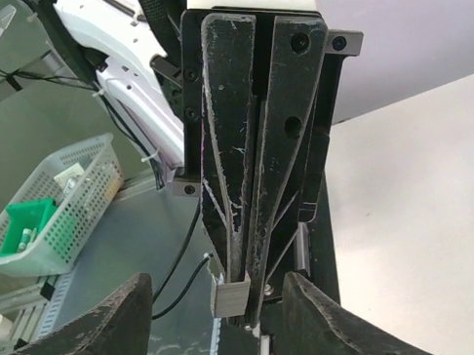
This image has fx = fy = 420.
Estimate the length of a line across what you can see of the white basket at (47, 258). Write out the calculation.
Physical size ~ 34.3 cm
Edges: (10, 275), (111, 141)
Size in pixels = sqrt((111 - 10)**2 + (275 - 141)**2) = 168 px
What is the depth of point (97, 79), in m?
0.506
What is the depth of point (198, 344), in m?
0.545
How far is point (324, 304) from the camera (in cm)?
10.9
